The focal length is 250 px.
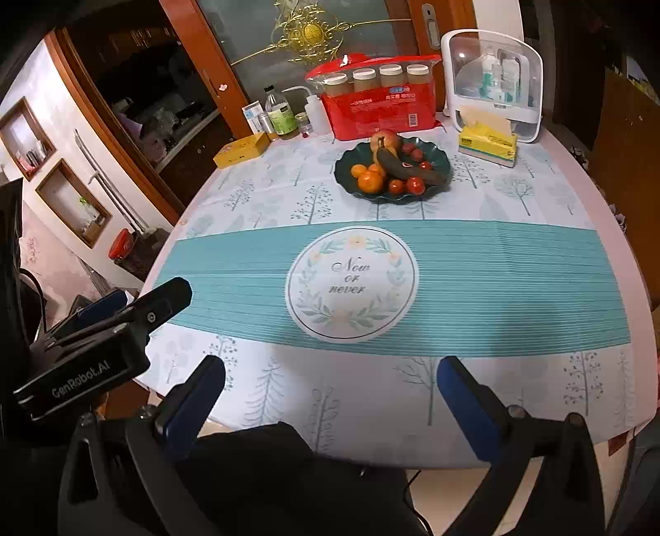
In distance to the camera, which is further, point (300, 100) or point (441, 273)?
point (300, 100)

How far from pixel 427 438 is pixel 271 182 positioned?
623 mm

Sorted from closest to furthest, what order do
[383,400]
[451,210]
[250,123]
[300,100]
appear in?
[383,400] < [451,210] < [300,100] < [250,123]

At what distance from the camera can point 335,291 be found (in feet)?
1.218

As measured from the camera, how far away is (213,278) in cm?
46.5

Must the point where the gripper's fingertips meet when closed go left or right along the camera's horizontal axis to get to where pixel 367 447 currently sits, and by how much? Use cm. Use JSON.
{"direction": "right", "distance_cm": 4.1}

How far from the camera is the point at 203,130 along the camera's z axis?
4.762ft

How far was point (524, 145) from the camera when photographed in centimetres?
43.6

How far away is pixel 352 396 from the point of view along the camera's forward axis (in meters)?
0.286

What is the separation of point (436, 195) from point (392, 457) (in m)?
0.425

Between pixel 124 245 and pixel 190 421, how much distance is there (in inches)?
61.51

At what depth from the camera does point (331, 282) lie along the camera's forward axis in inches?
15.05

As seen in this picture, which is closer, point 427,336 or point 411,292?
point 427,336

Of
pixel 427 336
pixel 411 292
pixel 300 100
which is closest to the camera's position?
pixel 427 336

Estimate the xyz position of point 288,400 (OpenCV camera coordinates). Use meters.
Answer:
(-0.055, 0.153, 0.303)

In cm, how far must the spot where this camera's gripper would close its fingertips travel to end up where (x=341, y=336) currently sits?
20.7

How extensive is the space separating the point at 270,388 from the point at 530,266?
42.3 cm

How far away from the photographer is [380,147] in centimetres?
42.8

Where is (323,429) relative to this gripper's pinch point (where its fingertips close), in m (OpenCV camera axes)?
(-0.010, 0.142, 0.142)

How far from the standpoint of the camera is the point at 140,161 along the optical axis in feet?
3.177

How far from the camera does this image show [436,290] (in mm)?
327

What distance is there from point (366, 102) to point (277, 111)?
0.983ft

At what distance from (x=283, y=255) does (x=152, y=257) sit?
53.95 inches

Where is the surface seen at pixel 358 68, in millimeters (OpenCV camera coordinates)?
(65, -505, 429)

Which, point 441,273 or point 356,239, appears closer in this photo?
point 441,273

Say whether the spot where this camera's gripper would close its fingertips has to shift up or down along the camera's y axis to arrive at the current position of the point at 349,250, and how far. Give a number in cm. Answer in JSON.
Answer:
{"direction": "up", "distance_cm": 9.0}

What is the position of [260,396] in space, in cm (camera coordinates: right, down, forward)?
(-9.7, 15.6, 31.5)
